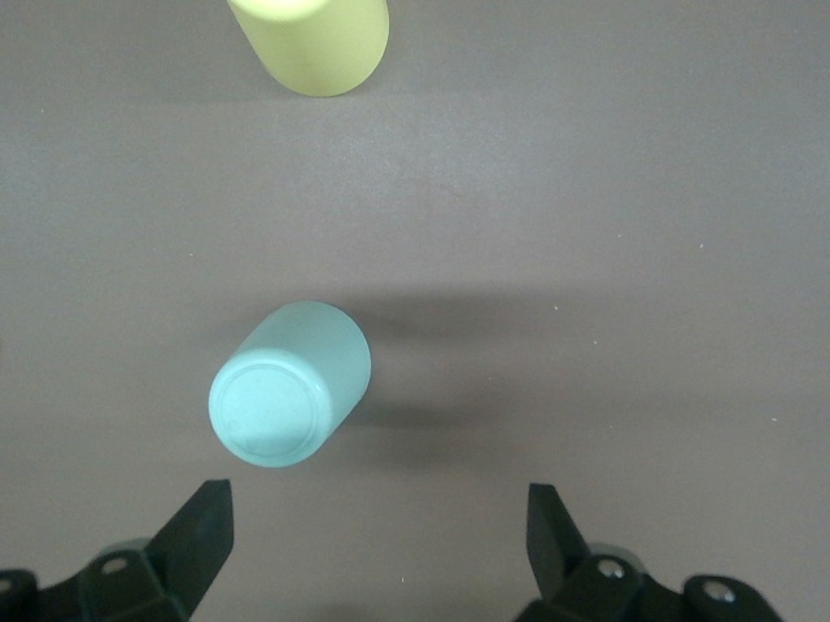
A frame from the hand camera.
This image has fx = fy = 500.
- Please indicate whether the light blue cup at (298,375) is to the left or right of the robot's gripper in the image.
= left
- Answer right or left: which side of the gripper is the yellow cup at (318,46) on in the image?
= left
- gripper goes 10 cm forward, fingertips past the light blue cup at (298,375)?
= Yep.
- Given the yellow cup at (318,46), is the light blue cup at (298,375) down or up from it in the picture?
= down
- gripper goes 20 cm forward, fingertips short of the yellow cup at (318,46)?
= Nope.
